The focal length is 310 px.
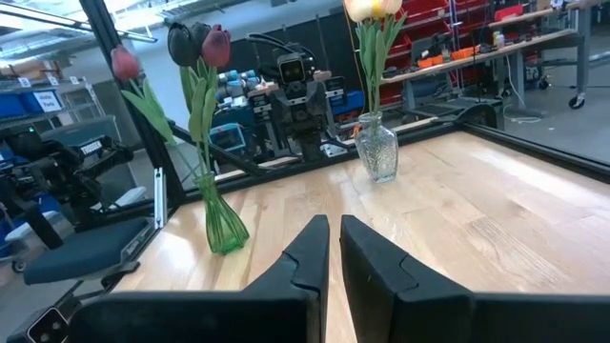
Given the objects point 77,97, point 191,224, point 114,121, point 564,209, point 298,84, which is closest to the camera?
point 564,209

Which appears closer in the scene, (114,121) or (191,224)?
(191,224)

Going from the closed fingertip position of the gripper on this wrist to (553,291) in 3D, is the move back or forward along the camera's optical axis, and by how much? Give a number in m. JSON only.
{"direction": "forward", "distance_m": 0.165}

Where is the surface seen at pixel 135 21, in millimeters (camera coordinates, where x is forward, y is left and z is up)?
(4204, 2351, 2094)

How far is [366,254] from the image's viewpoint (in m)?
0.075

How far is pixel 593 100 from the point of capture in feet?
10.275

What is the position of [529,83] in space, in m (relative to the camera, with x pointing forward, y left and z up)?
(4.042, -2.966, 1.192)

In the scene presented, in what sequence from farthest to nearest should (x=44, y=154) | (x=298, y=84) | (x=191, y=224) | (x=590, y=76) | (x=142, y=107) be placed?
(x=590, y=76), (x=44, y=154), (x=191, y=224), (x=298, y=84), (x=142, y=107)

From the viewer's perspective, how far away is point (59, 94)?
12.157 feet

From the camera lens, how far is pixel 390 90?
14.251ft

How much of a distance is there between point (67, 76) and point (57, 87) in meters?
0.301

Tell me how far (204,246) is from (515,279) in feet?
1.483

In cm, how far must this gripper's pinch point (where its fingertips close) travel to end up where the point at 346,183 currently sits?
52.9

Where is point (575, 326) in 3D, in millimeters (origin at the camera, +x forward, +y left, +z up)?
(35, -31, -18)

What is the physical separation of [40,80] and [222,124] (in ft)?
8.353

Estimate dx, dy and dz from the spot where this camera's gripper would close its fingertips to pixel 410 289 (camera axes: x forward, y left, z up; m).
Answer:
(-0.051, -0.009, -0.004)

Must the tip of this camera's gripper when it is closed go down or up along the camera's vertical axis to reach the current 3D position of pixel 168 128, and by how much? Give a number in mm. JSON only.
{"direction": "up", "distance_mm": 87}

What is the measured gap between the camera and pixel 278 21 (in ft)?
12.899

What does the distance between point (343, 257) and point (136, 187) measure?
185.9cm

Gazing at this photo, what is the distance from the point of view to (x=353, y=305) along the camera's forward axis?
0.086m

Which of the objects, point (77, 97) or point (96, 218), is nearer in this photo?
point (96, 218)

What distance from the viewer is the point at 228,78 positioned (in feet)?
9.111

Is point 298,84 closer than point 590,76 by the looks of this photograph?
Yes

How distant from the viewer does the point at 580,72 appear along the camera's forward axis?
120.95 inches

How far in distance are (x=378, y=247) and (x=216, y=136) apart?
2799 mm

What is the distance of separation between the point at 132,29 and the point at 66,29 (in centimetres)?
74.5

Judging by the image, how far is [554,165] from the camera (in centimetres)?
47.6
